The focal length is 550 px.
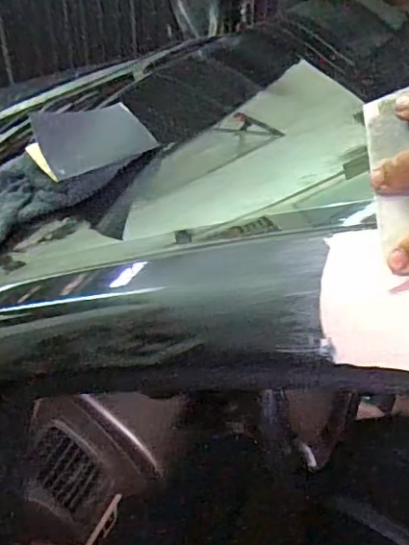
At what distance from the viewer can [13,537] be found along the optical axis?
3.023ft

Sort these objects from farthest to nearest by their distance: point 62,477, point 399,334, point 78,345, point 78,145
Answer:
point 78,345 > point 62,477 > point 78,145 > point 399,334

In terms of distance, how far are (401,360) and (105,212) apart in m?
0.352

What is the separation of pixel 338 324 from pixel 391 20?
8.002 ft

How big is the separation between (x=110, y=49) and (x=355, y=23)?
1156 millimetres

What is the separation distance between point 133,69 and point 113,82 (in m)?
0.074

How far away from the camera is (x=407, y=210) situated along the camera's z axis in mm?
302

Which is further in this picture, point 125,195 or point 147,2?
point 147,2

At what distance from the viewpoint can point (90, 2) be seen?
2626 mm

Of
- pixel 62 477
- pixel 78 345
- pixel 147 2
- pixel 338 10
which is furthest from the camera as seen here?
pixel 147 2

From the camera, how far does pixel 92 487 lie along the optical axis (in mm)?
717

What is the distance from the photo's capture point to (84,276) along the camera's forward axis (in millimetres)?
1411

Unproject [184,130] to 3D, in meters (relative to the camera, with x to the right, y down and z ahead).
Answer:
(-0.095, -0.678, 2.654)

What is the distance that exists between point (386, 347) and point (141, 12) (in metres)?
2.625

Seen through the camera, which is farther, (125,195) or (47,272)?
(47,272)

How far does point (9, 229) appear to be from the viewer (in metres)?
0.563

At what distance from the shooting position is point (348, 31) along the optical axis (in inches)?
92.39

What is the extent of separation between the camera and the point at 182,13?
2.528 meters

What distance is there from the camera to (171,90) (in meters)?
2.538

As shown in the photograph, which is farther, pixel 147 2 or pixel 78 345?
pixel 147 2

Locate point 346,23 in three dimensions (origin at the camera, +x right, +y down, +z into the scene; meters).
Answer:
(0.605, -1.054, 2.346)

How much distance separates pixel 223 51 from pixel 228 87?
0.521ft

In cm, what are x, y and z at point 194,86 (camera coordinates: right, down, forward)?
(-4.2, -84.9, 255.7)
